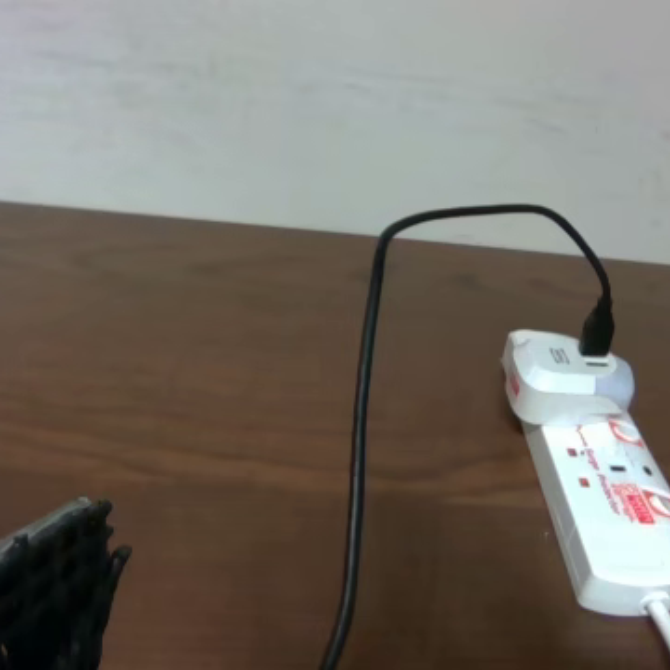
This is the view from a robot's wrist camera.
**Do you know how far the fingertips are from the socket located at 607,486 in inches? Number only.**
9.6

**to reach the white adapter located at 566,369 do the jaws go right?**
Yes

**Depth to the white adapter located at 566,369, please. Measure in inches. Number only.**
13.3

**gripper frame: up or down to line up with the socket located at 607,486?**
down

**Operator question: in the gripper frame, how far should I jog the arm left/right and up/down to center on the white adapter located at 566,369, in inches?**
3.7 right, 3.5 down

